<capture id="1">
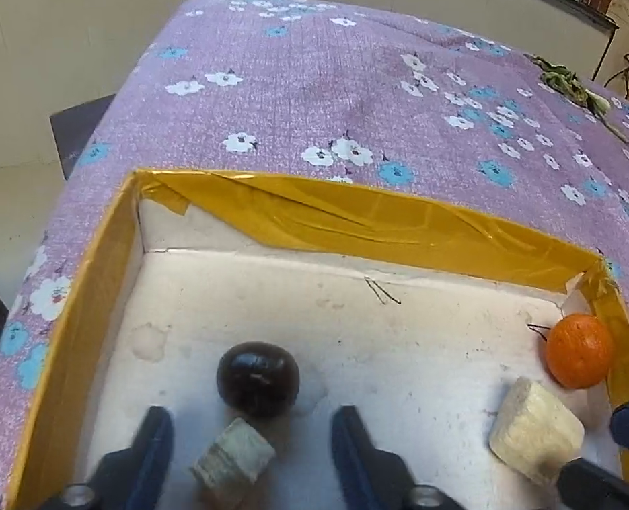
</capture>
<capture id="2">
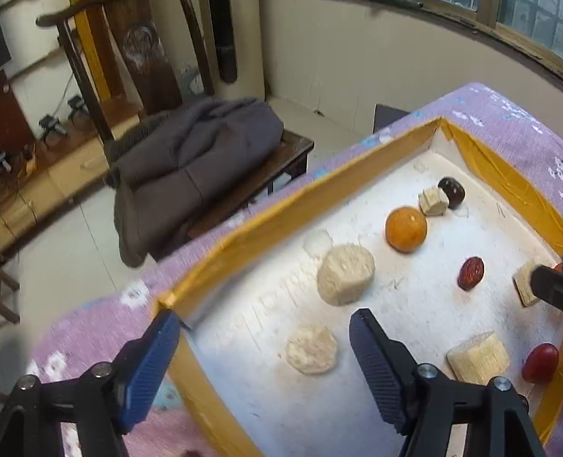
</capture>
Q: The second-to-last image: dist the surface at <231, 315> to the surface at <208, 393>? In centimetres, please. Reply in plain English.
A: Around 3.4 cm, point to point.
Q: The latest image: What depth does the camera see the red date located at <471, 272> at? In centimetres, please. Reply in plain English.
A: That's 17.0 cm.
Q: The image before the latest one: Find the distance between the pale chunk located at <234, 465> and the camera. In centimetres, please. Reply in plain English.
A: It's about 10.3 cm away.
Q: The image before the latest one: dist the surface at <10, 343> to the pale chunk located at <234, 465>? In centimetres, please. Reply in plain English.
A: The distance is about 11.1 cm.
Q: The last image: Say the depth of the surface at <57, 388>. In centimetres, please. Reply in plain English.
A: The surface at <57, 388> sits about 5.5 cm away.
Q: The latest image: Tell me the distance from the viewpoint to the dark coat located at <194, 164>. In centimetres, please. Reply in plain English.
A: Its depth is about 58.1 cm.
